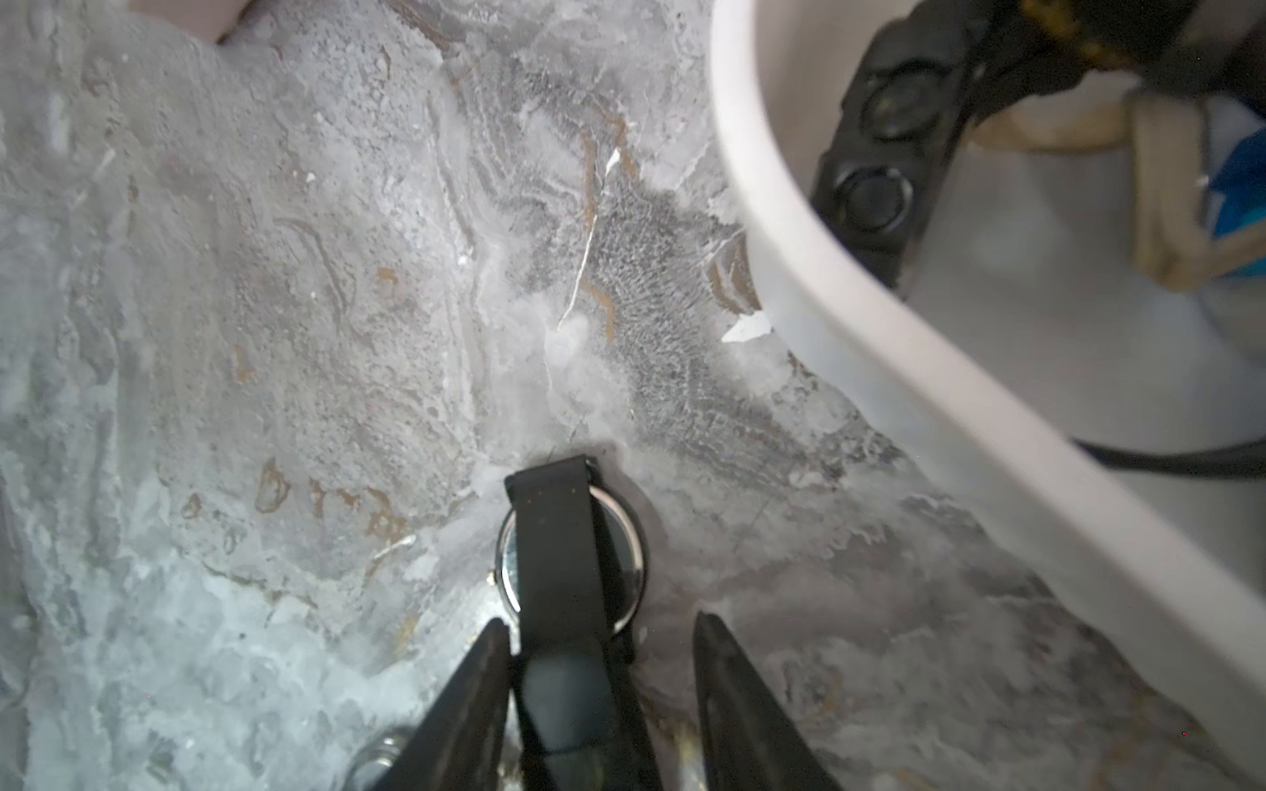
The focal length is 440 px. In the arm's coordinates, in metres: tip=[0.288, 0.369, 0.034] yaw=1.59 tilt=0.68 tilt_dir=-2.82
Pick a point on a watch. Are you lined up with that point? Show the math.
Watch: pixel (569, 548)
Spot straight below the gripper: (610, 642)
Error right in the picture ≈ -0.010 m
Error up in the picture ≈ 0.017 m
Picture right, in the arm's axes = (cos(yaw), sin(yaw)) = (cos(1.59), sin(1.59)) = (-0.019, 1.000)
Picture up, in the arm's axes = (-sin(yaw), cos(yaw)) = (-1.000, -0.019)
Move = error right * picture right + error up * picture up = -0.010 * (-0.019, 1.000) + 0.017 * (-1.000, -0.019) = (-0.017, -0.010) m
New position = tip + move = (0.288, 0.369) + (-0.017, -0.010) = (0.271, 0.359) m
Length of the move = sqrt((-0.017)^2 + (-0.010)^2) = 0.01972 m
Lined up (within 0.02 m)? 0.01972 < 0.02, so yes
